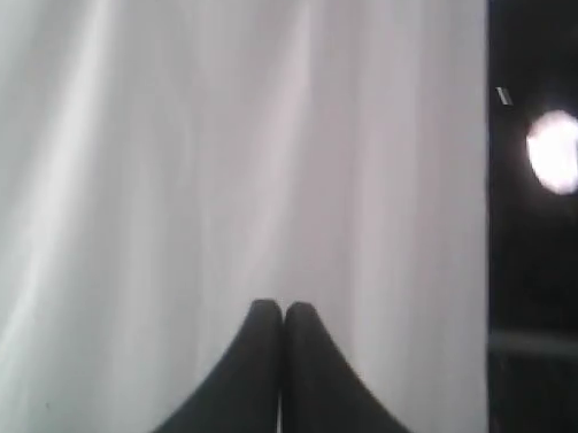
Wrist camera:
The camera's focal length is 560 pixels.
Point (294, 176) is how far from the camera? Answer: I'd estimate 52.6 cm.
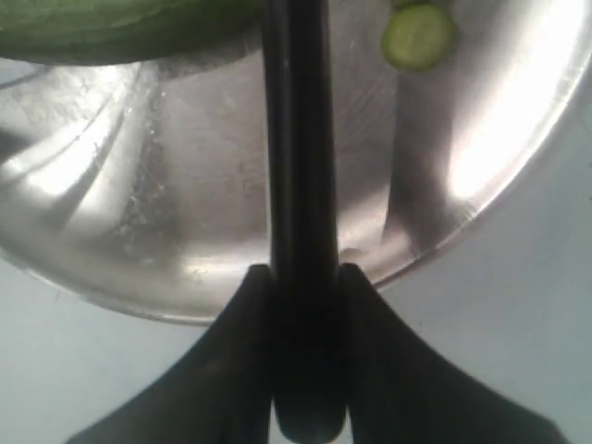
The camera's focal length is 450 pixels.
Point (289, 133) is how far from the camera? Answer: I'd estimate 10.0 cm.
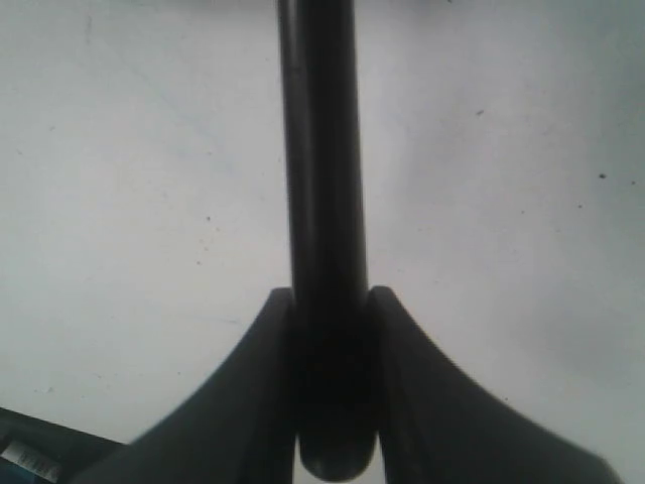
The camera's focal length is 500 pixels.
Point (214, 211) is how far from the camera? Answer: I'd estimate 14.8 cm.
